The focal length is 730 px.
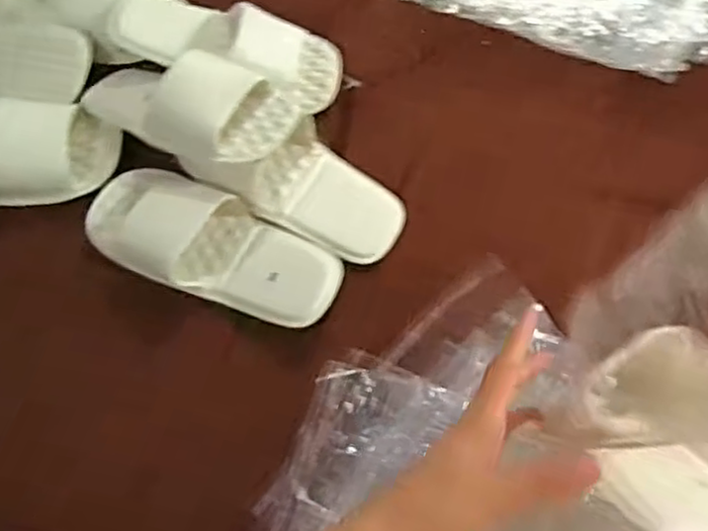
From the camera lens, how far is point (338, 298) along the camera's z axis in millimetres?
642

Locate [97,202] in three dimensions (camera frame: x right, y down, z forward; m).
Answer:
(-0.238, -0.059, 0.657)

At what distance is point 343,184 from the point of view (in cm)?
67.9

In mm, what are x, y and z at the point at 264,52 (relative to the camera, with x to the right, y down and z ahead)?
(-87, -206, 691)

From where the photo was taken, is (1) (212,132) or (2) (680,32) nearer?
(1) (212,132)

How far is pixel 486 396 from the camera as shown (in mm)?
434

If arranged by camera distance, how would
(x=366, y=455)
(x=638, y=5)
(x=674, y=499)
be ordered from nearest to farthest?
(x=674, y=499), (x=366, y=455), (x=638, y=5)

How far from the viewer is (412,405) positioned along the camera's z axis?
600mm

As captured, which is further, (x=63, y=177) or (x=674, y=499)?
(x=63, y=177)

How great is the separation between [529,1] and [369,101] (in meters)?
0.194

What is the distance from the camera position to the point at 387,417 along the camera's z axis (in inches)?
23.61

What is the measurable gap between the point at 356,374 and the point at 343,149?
8.59 inches

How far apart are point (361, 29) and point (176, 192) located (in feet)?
0.899

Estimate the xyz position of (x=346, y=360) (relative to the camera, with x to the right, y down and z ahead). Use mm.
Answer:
(-7, 82, 632)

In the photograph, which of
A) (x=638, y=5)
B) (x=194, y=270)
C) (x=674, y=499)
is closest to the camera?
(x=674, y=499)

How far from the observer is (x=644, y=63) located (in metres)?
0.721

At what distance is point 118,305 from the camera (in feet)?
2.234

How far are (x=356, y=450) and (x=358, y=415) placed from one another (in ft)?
0.092

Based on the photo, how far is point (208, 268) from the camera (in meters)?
0.663

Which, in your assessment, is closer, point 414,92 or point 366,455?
point 366,455

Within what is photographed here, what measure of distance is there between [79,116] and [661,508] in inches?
22.54

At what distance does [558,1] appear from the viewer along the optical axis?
738mm

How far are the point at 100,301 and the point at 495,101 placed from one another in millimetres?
434
